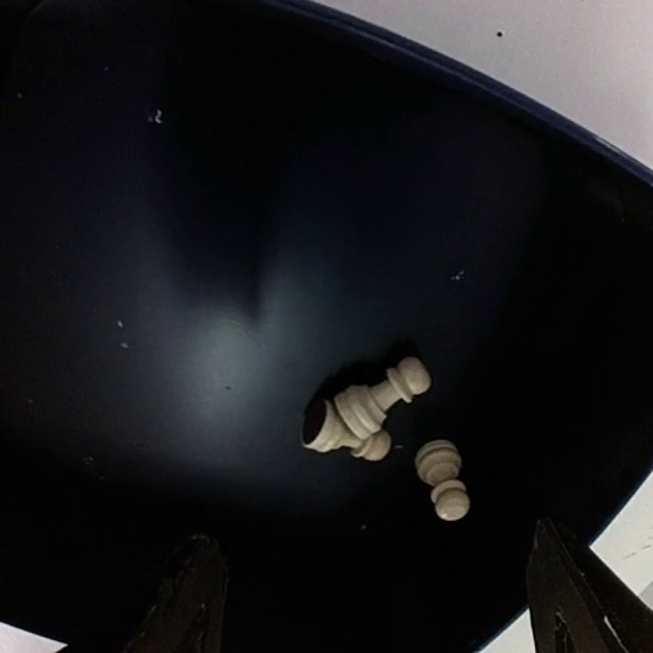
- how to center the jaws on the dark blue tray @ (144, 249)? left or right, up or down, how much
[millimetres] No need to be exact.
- 62 mm to the left and 48 mm up in the tool frame.
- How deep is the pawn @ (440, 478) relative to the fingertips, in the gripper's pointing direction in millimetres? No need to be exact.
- The pawn @ (440, 478) is 55 mm ahead.
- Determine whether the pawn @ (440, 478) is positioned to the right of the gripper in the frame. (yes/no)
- yes
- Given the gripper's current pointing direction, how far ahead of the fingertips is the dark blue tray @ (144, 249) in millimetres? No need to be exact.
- 57 mm or so.
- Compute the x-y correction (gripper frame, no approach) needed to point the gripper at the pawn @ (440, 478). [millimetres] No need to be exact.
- Aligning the claw with the pawn @ (440, 478) in the tool frame takes 22 mm to the right and 32 mm down.
